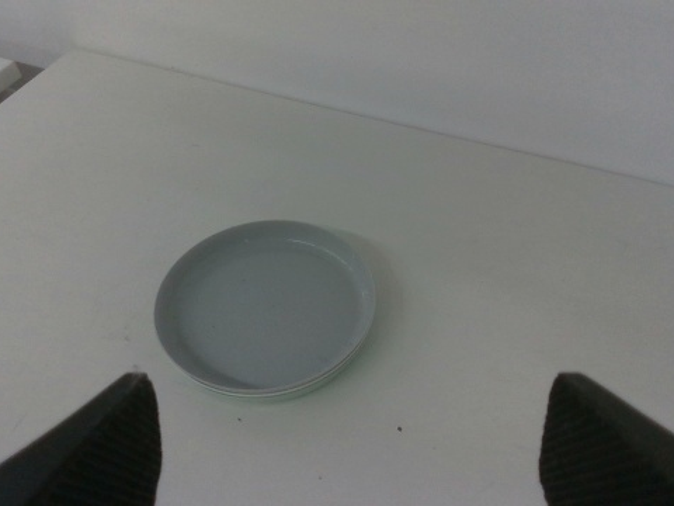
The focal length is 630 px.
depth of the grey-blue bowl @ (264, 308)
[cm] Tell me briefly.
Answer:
Its depth is about 55.3 cm.
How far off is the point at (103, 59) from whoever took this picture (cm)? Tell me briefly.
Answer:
The point at (103, 59) sits about 82.9 cm away.
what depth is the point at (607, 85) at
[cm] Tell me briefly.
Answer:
59.8 cm, roughly.
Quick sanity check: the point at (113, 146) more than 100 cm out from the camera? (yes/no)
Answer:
no
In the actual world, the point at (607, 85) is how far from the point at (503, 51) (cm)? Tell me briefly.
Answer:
10.0 cm
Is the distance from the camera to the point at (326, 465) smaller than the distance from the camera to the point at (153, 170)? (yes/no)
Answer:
yes
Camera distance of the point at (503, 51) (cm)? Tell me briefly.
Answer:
About 61.3 cm.
